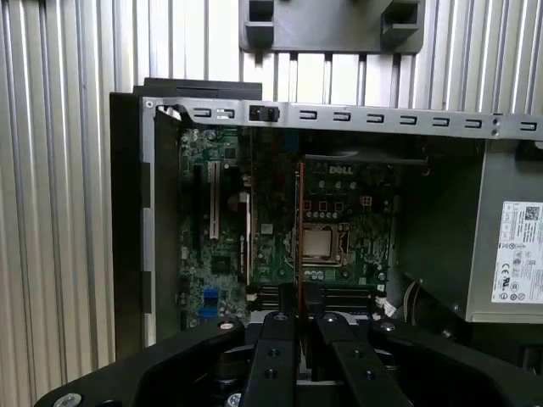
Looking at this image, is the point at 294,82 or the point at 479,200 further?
the point at 294,82

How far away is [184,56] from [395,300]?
0.380 metres

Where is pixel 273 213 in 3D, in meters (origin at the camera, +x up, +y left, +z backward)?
(-0.007, -0.002, -0.388)

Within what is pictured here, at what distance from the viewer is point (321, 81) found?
1.240 ft

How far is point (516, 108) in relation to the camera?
1.259 feet

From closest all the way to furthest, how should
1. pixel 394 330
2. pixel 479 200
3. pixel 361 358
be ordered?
1. pixel 361 358
2. pixel 394 330
3. pixel 479 200

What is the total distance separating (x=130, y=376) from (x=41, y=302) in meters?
0.414

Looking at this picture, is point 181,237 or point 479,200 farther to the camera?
point 181,237

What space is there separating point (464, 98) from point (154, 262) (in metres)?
0.375

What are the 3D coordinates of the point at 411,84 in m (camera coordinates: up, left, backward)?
(0.140, -0.158, -0.380)

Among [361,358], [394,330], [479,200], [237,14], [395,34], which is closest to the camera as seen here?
[361,358]

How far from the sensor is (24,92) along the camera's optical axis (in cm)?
37.4

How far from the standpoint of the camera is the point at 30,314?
40.7cm

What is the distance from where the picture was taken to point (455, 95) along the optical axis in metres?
0.381

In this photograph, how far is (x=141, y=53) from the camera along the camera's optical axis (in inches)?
14.59

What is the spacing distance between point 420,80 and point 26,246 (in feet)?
1.639

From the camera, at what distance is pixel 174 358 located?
91mm

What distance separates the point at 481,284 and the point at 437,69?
0.250 m

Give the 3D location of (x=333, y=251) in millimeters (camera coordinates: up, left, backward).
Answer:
(-51, -71, -389)

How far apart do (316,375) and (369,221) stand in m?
0.297

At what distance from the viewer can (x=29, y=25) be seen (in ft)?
1.196

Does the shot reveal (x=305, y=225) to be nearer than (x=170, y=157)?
No

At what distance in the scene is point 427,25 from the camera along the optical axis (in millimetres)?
373
